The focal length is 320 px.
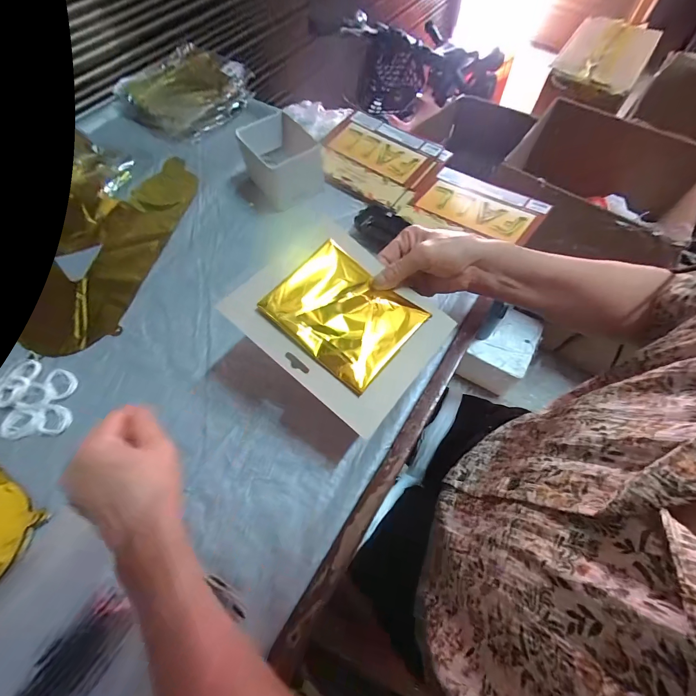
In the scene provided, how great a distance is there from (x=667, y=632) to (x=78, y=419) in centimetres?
53.1

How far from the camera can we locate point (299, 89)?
3.341 ft

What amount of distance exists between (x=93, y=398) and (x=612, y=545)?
52.4cm

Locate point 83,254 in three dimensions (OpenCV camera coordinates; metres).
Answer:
(-0.423, -0.150, 0.516)

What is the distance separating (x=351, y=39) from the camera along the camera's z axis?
33.40 inches

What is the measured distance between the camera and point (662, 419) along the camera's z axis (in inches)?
8.54

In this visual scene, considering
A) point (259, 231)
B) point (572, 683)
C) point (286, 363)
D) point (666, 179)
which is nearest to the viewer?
point (572, 683)

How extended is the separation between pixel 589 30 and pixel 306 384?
1824 mm

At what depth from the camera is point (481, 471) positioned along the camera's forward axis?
34.8 cm

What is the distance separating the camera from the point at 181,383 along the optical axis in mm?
415

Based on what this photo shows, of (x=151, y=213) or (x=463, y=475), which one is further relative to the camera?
(x=151, y=213)

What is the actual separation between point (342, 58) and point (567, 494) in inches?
44.81

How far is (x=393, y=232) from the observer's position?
498 mm

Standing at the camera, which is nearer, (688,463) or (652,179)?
(688,463)

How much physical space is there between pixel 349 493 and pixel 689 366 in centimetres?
30.2

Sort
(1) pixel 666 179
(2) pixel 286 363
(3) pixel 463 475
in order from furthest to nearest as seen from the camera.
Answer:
(1) pixel 666 179 > (3) pixel 463 475 > (2) pixel 286 363

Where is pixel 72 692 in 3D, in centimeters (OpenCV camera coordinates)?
(-23.3, 29.2, 27.4)

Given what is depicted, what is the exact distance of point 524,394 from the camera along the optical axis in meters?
1.112

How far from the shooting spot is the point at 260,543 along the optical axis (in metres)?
0.332

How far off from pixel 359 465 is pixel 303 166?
47.0cm

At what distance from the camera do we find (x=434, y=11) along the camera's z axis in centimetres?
178.2

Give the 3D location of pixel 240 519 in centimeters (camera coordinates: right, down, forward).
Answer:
(-11.4, 18.2, 34.3)

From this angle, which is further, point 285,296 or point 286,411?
point 286,411
